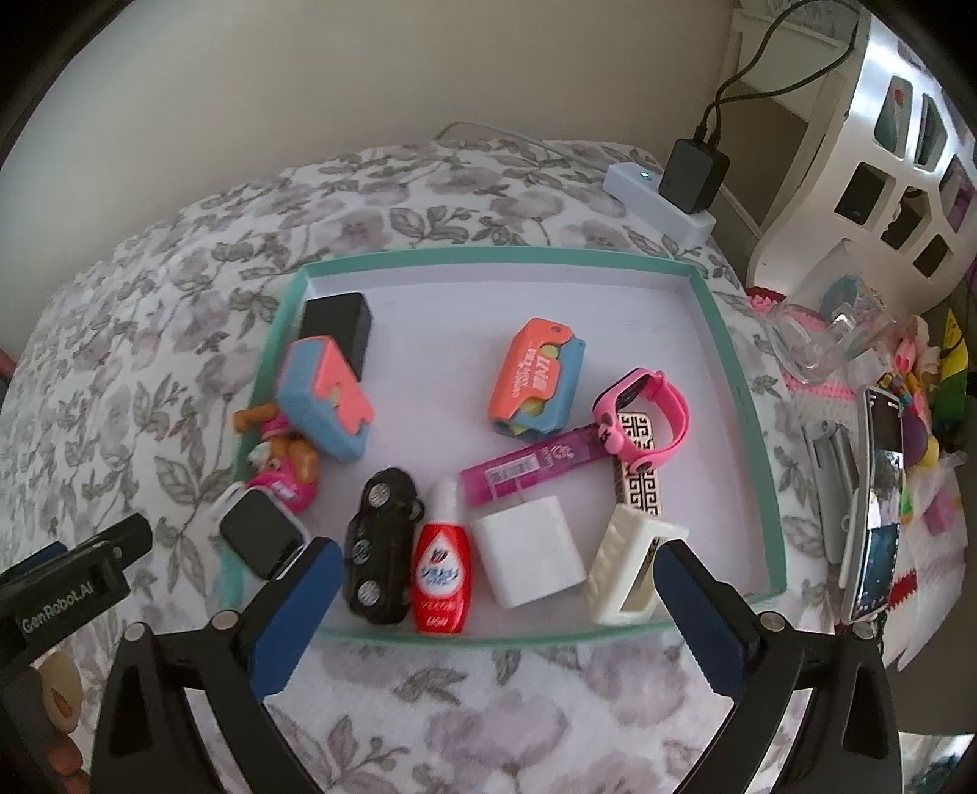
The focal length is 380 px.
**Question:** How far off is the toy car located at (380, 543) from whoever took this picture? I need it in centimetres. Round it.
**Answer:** 16 cm

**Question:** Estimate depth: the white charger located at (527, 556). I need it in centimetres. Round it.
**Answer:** 16 cm

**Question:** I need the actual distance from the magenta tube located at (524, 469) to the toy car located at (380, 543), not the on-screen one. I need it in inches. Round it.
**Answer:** 3 in

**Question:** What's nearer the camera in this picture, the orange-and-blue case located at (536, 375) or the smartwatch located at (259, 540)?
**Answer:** the smartwatch

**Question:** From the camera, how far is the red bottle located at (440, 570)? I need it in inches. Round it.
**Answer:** 6 in

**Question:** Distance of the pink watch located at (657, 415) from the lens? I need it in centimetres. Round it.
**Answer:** 21 cm

